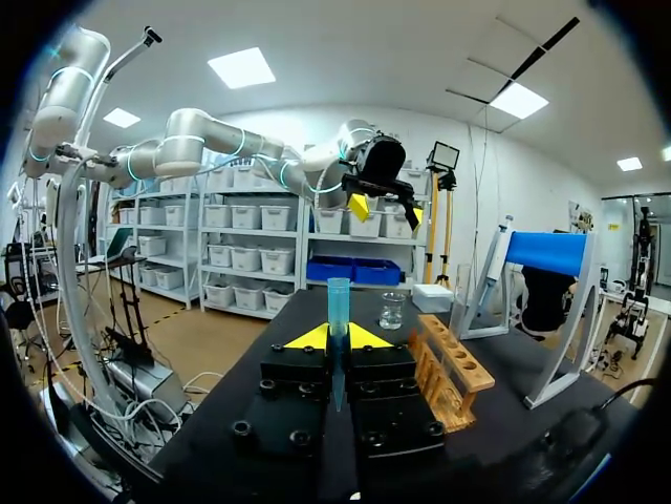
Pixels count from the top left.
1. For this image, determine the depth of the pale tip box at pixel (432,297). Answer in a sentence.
Relative to the camera, the pale tip box at pixel (432,297) sits at a depth of 63.9 cm.
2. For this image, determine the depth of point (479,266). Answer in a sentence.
Relative to the camera, point (479,266) sits at a depth of 244.3 cm.
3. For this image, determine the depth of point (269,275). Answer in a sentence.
Relative to the camera, point (269,275) sits at a depth of 202.3 cm.
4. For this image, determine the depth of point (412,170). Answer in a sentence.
Relative to the camera, point (412,170) sits at a depth of 187.9 cm.
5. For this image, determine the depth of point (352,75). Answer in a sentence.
Relative to the camera, point (352,75) sits at a depth of 180.1 cm.
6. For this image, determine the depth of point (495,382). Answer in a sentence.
Relative to the camera, point (495,382) sits at a depth of 25.7 cm.
